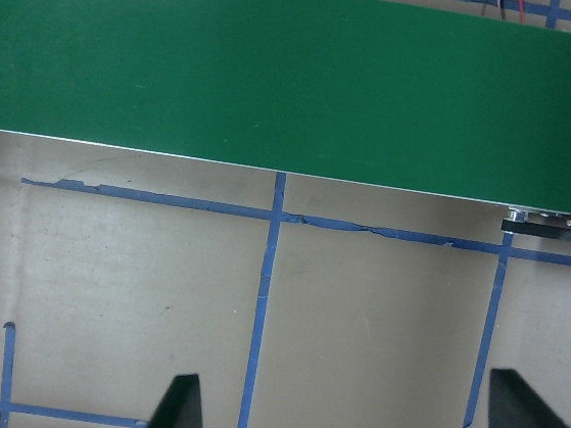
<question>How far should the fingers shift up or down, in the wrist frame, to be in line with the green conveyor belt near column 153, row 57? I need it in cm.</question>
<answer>Up by 15.6 cm.</answer>
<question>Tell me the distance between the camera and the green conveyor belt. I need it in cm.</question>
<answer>38.7 cm.</answer>
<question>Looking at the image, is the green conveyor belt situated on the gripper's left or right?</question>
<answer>Left.</answer>
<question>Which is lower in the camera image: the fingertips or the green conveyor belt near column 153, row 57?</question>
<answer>The fingertips.</answer>
